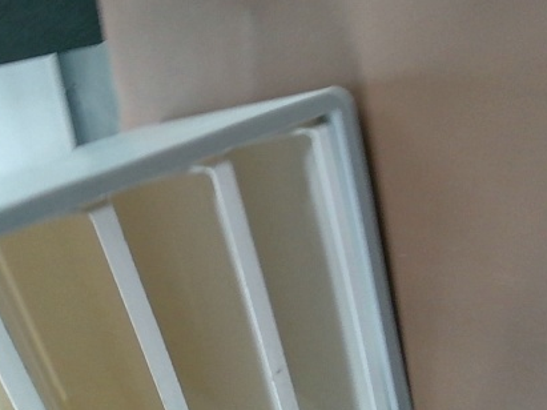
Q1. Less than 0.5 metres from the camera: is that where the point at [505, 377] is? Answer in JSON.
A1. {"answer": true}

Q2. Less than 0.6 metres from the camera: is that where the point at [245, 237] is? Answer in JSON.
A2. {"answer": true}

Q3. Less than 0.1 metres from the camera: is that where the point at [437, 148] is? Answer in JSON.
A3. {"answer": false}

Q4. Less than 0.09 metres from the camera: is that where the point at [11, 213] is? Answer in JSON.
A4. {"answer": false}

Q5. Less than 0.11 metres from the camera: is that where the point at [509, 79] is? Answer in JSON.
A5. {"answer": false}

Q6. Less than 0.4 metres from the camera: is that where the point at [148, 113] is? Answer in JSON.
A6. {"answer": false}

